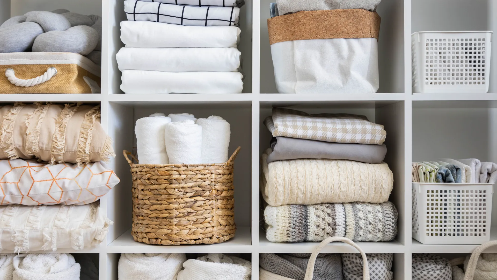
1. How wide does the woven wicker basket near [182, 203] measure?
Around 9.1 inches
